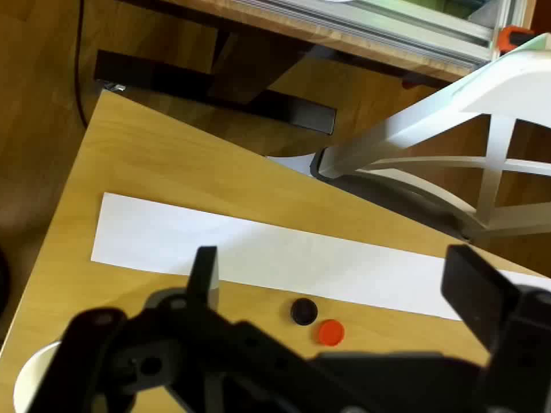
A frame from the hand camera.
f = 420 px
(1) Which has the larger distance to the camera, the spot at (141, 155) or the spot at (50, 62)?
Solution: The spot at (50, 62) is more distant.
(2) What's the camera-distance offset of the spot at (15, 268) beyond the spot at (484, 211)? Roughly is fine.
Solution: Roughly 310 millimeters.
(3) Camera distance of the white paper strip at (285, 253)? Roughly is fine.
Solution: Its depth is about 489 millimeters.
